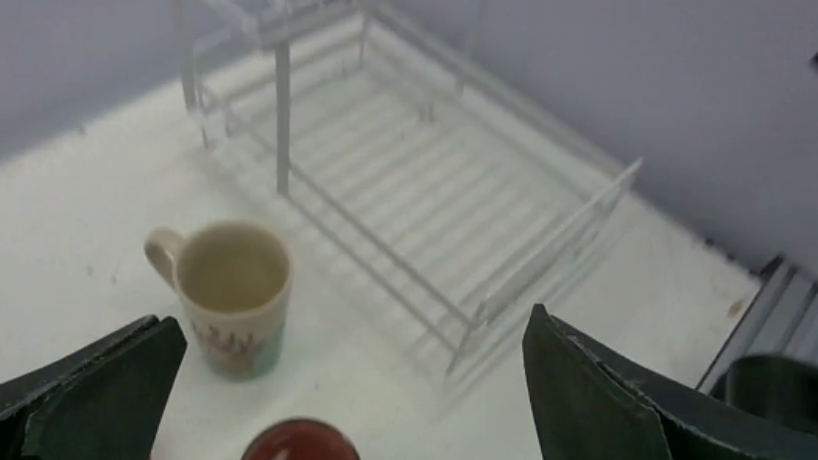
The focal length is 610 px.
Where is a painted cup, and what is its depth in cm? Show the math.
Position in the image: (228, 270)
Opposite edges: (187, 314), (288, 255)
Apparent size = √((288 - 187)² + (314 - 255)²) = 117 px
Physical size ≈ 9.2 cm
Distance = focal length × physical size / apparent size = 610 × 9.2 / 117 = 48.0 cm
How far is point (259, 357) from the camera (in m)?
0.524
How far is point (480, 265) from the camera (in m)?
0.674
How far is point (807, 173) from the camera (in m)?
0.651
